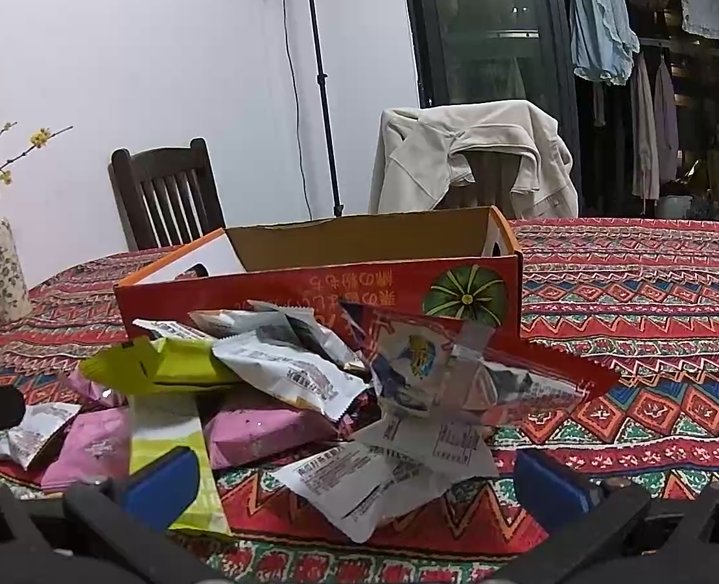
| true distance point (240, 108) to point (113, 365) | 1.5 metres. |
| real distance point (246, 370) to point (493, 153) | 1.2 metres. |
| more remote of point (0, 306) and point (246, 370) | Point (0, 306). |
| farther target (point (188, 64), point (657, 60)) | Point (657, 60). |
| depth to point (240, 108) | 1.6 metres. |
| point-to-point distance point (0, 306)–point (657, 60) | 3.6 metres. |
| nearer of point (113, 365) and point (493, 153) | Point (113, 365). |
